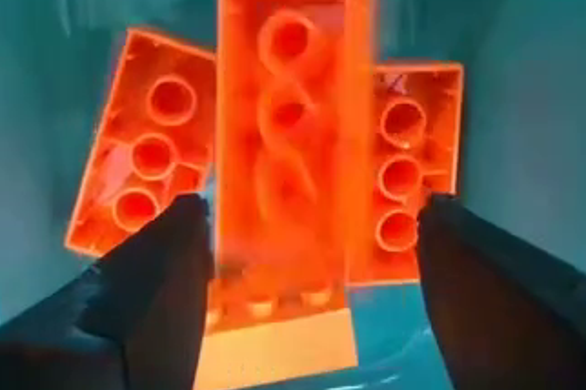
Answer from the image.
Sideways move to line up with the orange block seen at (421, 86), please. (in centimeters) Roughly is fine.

Right by 3 cm

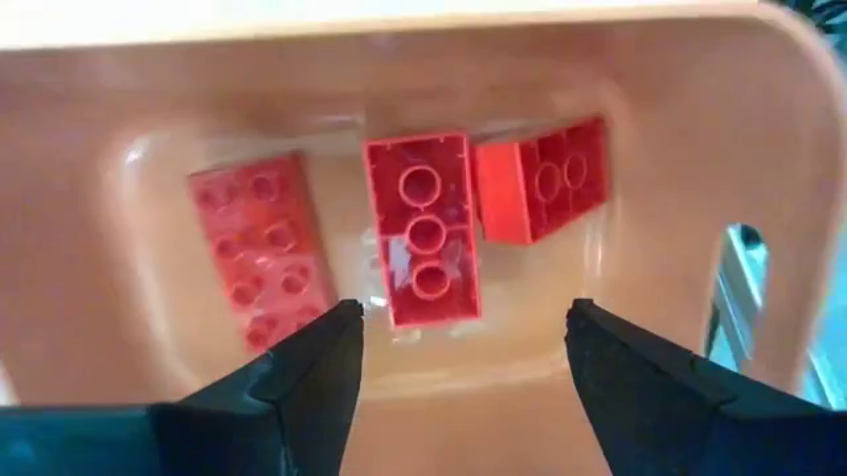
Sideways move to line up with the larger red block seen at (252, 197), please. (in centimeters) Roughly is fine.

Left by 7 cm

